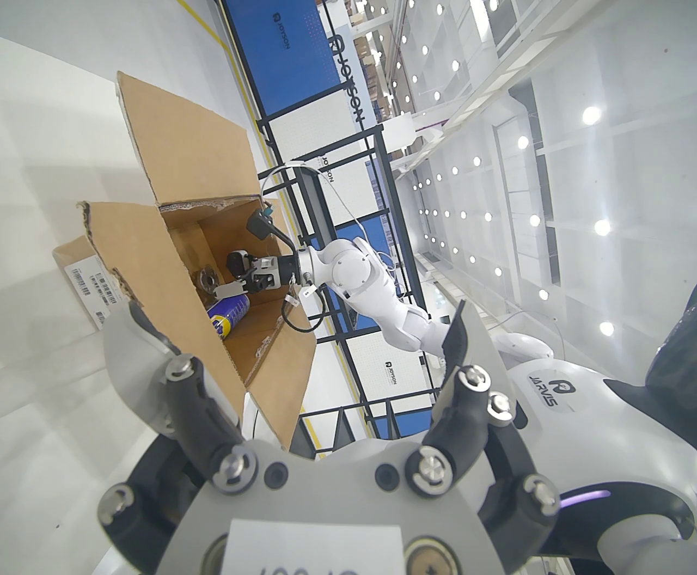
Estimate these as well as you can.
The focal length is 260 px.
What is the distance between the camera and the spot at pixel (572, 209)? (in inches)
Roughly 150.9 in.

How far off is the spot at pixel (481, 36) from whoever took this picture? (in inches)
The depth is 138.8 in.

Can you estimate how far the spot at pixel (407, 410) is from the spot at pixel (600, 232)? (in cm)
384.4 cm or so.

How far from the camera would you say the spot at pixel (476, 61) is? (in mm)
Estimated at 3810 mm.

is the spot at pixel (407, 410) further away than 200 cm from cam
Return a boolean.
true

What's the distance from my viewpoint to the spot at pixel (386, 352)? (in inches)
About 138.5 in from the camera.

